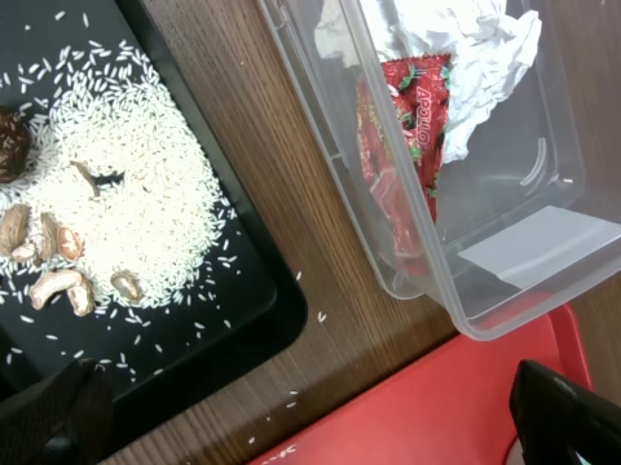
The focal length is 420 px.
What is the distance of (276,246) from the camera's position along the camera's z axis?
26.8 centimetres

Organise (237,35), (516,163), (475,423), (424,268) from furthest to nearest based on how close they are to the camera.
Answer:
1. (475,423)
2. (516,163)
3. (237,35)
4. (424,268)

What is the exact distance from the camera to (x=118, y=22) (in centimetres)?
22.6

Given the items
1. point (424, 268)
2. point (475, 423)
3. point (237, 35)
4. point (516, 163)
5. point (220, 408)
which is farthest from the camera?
point (475, 423)

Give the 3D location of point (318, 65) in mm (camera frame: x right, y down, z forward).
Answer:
(5, -104, 260)

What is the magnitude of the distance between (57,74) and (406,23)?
197 mm

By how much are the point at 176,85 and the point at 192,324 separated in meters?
0.146

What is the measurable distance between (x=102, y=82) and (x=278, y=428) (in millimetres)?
256

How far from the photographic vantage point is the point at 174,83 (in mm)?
237

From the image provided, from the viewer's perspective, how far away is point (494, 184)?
315mm

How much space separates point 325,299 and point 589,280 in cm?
15.9

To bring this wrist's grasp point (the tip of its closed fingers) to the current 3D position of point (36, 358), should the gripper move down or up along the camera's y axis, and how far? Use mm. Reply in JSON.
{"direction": "down", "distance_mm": 41}

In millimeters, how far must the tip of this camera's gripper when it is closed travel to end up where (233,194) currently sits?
181

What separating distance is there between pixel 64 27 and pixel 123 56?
0.101 feet

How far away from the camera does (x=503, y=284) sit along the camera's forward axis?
243 mm

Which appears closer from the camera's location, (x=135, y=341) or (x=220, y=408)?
(x=135, y=341)

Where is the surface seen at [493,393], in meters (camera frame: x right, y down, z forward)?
(0.158, 0.139, 0.358)

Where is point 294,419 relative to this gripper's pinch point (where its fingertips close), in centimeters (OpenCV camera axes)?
(-1.1, 10.4, 21.4)

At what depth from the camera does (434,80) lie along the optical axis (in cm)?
25.0

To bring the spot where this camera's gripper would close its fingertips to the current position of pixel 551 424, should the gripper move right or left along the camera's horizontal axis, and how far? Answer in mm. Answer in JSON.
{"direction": "right", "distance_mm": 47}

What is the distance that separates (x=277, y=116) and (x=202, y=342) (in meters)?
0.154

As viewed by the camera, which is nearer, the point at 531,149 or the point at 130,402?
the point at 130,402

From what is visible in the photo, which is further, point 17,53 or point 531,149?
point 531,149

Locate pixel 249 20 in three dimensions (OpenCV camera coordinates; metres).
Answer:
(-0.036, -0.125, 0.247)

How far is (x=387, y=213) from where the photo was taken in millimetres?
268

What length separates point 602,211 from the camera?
10.81 inches

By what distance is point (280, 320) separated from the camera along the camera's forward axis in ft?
0.925
